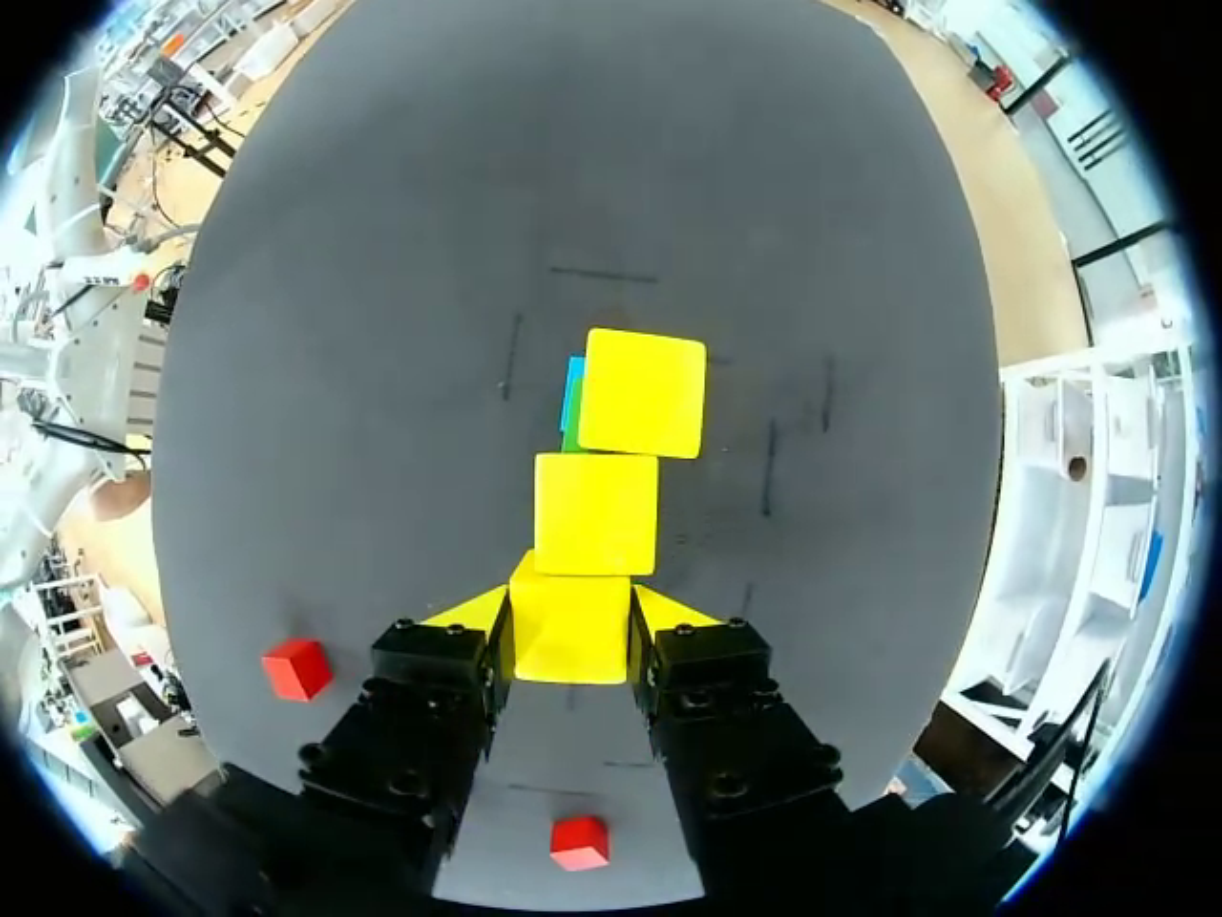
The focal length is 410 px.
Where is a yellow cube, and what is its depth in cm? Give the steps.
Position in the image: (642, 386)
Edge pixels: (582, 387), (704, 399)
Size in the image = √((704 - 582)² + (399 - 387)²) = 123 px
Actual size ≈ 3.0 cm
Depth = focal length · actual size / size in the image = 410 · 3.0 / 123 = 10.0 cm
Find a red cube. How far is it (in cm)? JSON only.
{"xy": [298, 673], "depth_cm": 16.1}
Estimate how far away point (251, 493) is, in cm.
19.3
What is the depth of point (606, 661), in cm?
9.5
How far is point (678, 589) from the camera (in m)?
0.182
